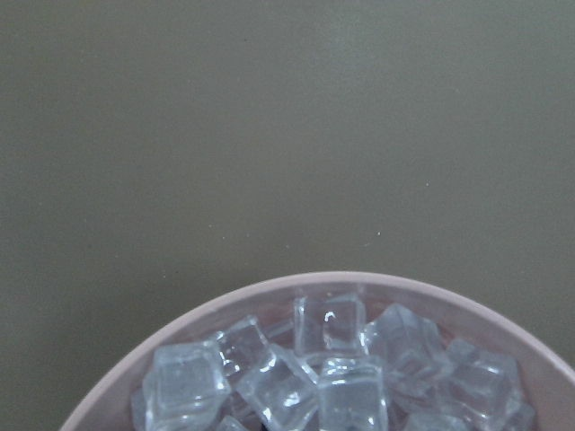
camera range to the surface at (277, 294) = 6.4 inches
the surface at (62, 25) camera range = 10.6 inches
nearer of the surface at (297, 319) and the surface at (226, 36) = The surface at (297, 319)
